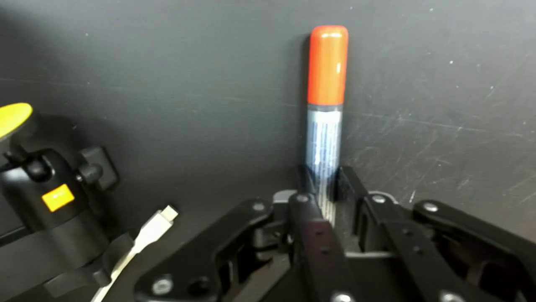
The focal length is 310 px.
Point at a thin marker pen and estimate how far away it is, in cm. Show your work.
Pixel: (323, 138)
Edge pixels: (307, 123), (341, 125)
Apparent size = √((341 - 307)² + (125 - 123)²) = 34 px
Actual size ≈ 1.8 cm
Depth = focal length · actual size / apparent size = 310 · 1.8 / 34 = 16.4 cm
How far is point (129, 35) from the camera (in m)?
0.150
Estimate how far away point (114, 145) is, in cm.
16.8
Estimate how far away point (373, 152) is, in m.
0.179
